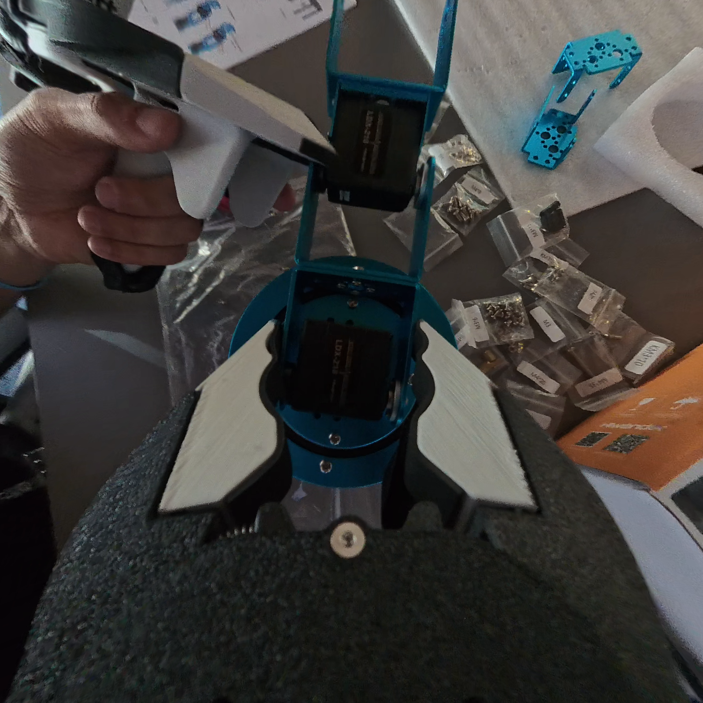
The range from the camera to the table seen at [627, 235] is 24.3 cm.
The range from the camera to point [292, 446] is 15.1 cm.
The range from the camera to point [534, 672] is 3.8 cm.
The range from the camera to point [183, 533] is 5.6 cm.
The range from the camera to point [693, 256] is 23.6 cm.
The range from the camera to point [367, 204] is 14.7 cm.
